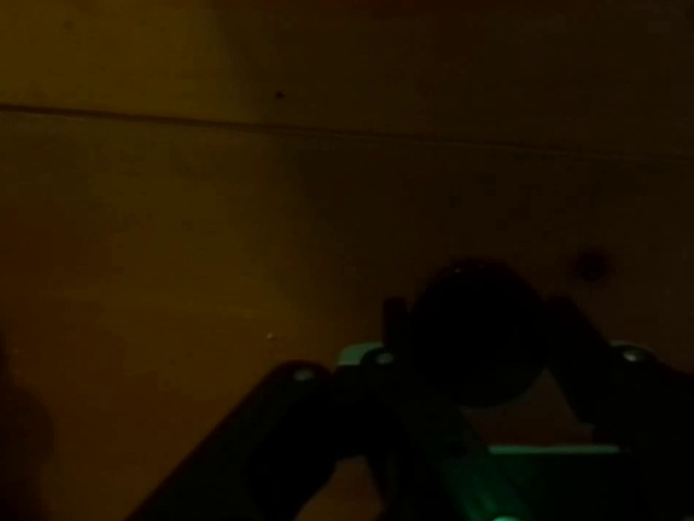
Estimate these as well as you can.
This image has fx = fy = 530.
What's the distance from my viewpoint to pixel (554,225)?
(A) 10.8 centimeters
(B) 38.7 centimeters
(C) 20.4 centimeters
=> (C)
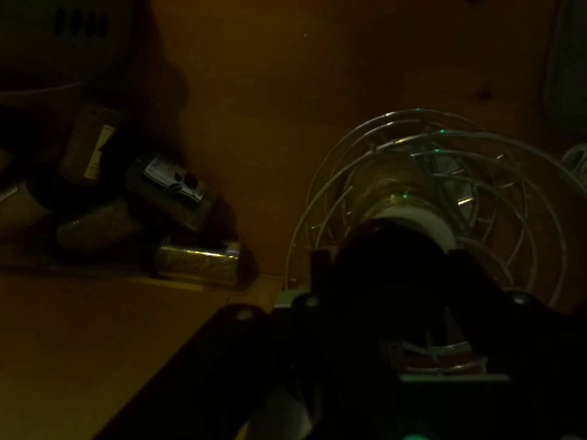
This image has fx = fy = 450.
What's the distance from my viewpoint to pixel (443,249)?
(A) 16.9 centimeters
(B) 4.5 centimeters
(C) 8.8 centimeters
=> (A)
